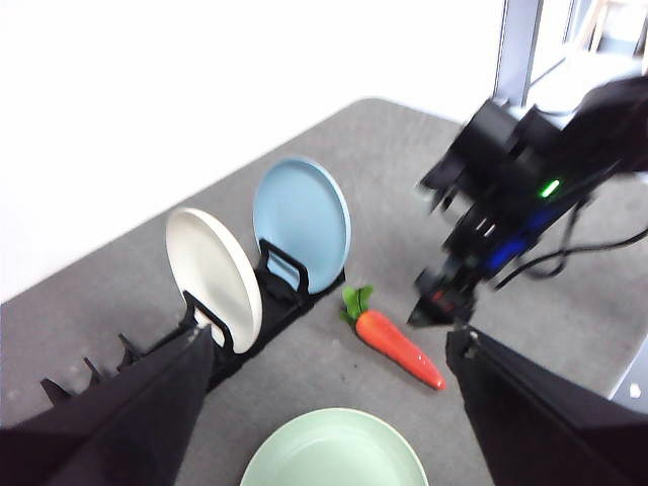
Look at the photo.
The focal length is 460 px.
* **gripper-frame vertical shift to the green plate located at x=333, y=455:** down by 0.34 m
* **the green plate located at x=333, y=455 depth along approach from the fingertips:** 0.30 m
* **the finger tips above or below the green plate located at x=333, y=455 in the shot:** above
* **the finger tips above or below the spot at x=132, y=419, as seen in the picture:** above
